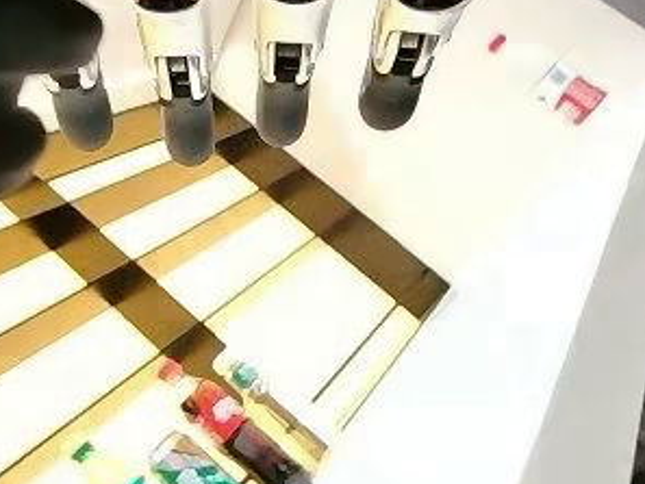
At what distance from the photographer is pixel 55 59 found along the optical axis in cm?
6.8

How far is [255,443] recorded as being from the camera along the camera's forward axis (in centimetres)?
77.5

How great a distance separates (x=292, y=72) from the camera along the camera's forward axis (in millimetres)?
176

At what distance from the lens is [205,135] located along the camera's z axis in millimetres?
181

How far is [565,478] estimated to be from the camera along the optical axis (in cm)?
24.6

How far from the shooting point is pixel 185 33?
152 mm

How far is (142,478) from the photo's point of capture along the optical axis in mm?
656

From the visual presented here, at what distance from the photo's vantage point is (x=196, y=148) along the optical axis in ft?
0.60

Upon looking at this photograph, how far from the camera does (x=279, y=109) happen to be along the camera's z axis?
0.617ft
